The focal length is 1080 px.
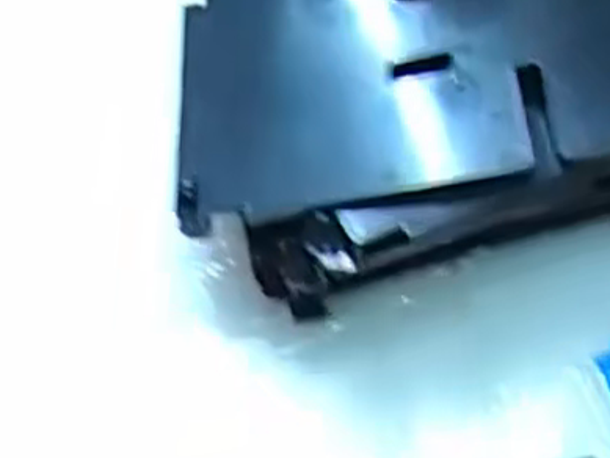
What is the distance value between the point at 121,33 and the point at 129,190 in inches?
10.33

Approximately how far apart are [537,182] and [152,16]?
0.857m

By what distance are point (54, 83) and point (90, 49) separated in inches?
3.65

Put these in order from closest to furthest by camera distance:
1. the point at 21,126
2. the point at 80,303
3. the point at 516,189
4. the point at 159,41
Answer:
the point at 516,189, the point at 159,41, the point at 21,126, the point at 80,303

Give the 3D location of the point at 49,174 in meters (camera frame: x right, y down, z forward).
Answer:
(-0.321, -0.068, 1.431)

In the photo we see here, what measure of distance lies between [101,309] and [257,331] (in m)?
1.147

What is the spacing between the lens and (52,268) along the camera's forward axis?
5.003ft

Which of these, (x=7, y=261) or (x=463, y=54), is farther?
(x=7, y=261)

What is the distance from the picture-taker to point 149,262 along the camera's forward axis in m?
1.459

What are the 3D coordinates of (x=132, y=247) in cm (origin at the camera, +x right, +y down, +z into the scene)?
(-22.3, 2.4, 145.6)

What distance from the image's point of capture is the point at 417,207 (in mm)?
356

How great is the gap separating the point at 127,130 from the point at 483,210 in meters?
1.011

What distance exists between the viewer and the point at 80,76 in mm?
1280

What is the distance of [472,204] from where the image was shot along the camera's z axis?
0.355 meters

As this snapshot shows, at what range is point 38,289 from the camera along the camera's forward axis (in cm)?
155.2

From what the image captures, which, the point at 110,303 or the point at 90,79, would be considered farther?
the point at 110,303

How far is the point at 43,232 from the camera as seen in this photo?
1.495 m

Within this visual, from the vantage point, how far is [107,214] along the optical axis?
1.425 m

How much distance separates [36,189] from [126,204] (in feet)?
0.432

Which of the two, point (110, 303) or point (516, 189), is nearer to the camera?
point (516, 189)

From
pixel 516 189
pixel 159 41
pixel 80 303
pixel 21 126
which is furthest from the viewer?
pixel 80 303

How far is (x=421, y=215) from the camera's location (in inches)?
14.11

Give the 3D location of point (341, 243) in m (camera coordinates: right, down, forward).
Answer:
(0.012, 0.005, 0.358)
